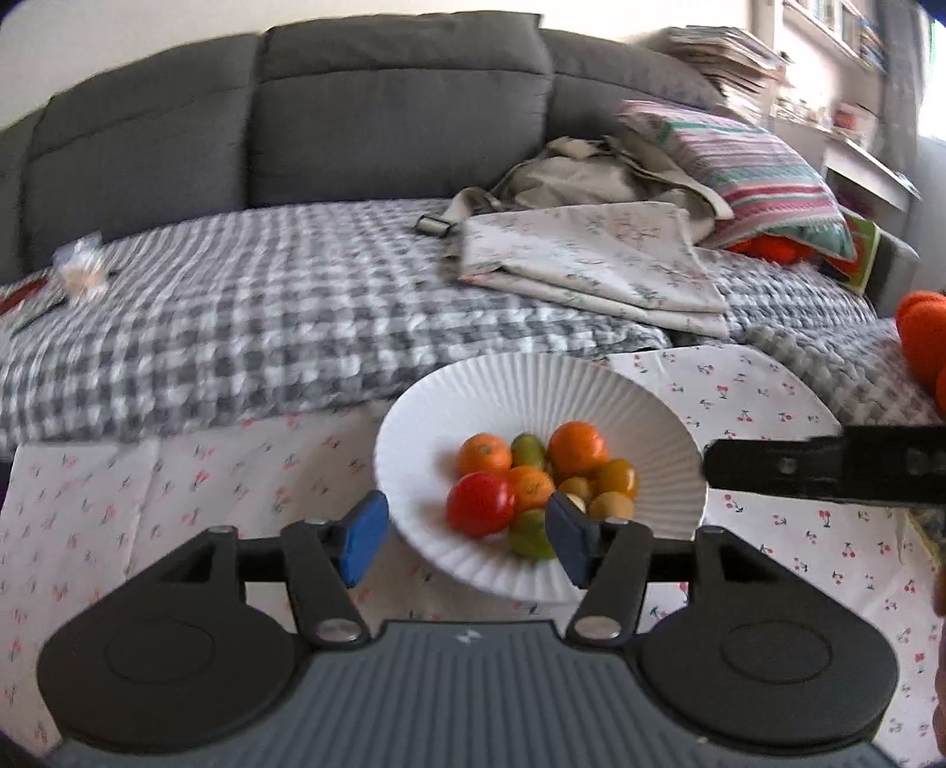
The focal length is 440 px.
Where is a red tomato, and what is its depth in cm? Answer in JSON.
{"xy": [480, 502], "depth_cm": 23.0}
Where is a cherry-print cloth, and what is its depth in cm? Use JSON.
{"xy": [119, 516], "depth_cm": 24.8}
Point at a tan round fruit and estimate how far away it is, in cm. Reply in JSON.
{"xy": [609, 505], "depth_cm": 23.6}
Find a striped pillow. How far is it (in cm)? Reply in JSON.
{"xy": [773, 193], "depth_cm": 49.3}
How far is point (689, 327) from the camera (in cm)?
42.0
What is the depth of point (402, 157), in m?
0.70
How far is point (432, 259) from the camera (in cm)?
46.6
